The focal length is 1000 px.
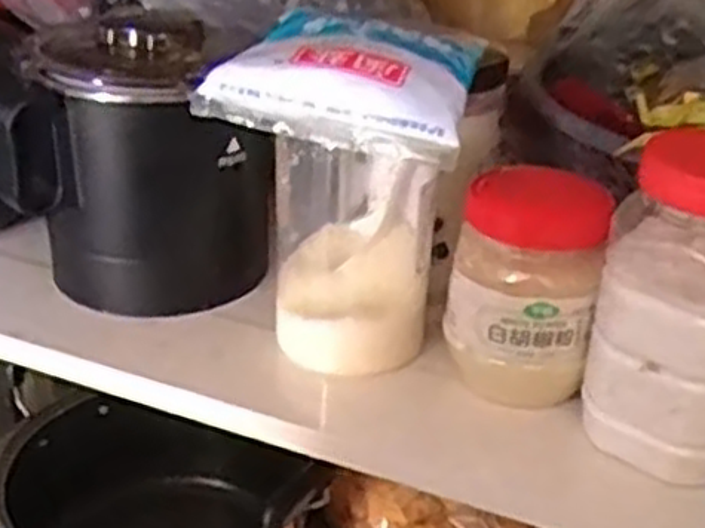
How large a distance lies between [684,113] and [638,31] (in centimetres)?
14.7

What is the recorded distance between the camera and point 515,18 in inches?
32.52

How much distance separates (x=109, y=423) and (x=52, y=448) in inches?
1.91

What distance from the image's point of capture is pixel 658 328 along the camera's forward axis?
435 mm

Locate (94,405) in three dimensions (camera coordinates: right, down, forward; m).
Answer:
(-0.214, 0.117, 0.831)

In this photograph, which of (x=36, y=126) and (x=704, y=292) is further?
(x=36, y=126)

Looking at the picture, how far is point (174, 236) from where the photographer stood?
1.888 feet

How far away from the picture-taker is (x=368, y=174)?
58.1cm

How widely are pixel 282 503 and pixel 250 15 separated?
1.023 feet

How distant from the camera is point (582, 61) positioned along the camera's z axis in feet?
2.119

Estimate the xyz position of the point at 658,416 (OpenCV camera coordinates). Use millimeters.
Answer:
(140, 70, 453)

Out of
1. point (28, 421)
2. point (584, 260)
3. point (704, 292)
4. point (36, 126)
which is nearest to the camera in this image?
point (704, 292)

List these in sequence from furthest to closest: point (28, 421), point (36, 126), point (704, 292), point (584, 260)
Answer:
point (28, 421) > point (36, 126) > point (584, 260) > point (704, 292)

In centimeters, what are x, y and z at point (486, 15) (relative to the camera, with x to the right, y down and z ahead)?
(11.6, -21.6, 86.3)

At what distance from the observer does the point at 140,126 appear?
541mm

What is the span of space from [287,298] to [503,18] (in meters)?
0.390

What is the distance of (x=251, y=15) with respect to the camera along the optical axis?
0.634 m

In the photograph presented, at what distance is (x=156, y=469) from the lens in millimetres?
863

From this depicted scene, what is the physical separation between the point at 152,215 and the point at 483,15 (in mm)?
418

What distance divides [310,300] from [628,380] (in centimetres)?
18.2

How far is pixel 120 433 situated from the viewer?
85.0 cm

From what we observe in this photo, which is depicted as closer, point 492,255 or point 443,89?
point 443,89
